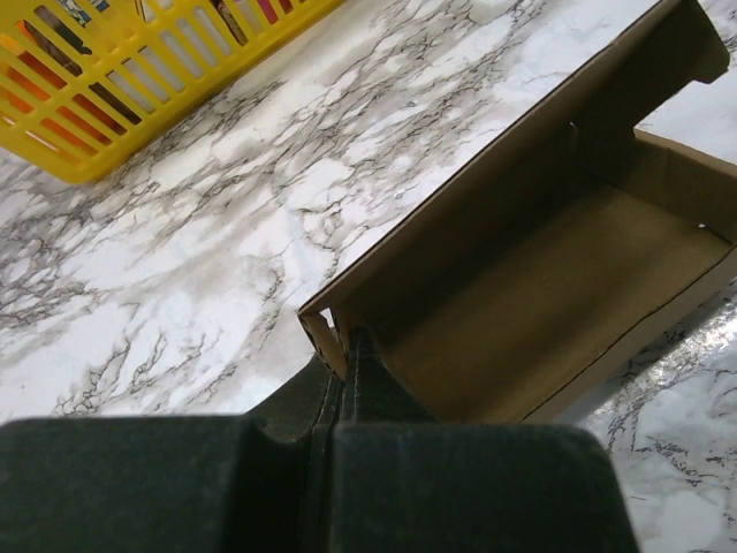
Of the spot at pixel <154, 302> and the spot at pixel <628, 201>, the camera is farther from the spot at pixel <154, 302>.
Of the spot at pixel <209, 210> and the spot at pixel <607, 58>, the camera is farther from the spot at pixel <209, 210>.
Of the spot at pixel <109, 68> and the spot at pixel <413, 274>, the camera is farther from the spot at pixel <109, 68>.
